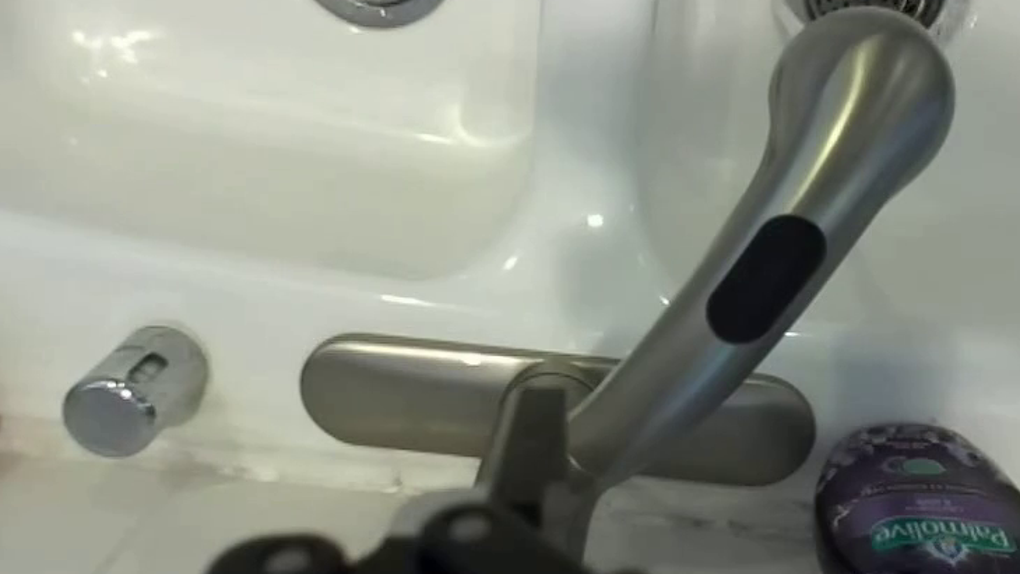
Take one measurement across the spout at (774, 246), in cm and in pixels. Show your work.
Physical span ≈ 15.8 cm
Opposite edges: (650, 460), (909, 18)
Span in pixels = √((909 − 650)² + (460 − 18)²) = 512 px
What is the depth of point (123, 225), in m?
0.524
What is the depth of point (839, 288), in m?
0.517
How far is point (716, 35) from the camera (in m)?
0.654
